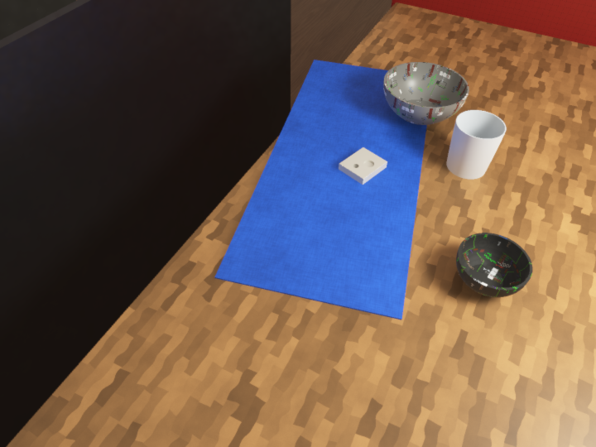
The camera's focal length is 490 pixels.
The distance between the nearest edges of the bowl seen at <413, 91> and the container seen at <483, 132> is 4.4 cm.
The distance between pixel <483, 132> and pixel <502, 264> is 26.3 cm.
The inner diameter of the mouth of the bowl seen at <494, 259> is 9.3 cm.
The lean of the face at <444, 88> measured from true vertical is 32 degrees.
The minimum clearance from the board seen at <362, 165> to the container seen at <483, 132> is 10.9 cm.
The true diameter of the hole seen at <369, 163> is 1.9 cm.
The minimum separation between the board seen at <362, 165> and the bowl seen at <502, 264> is 20.4 cm.
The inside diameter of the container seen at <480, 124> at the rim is 7.8 cm.
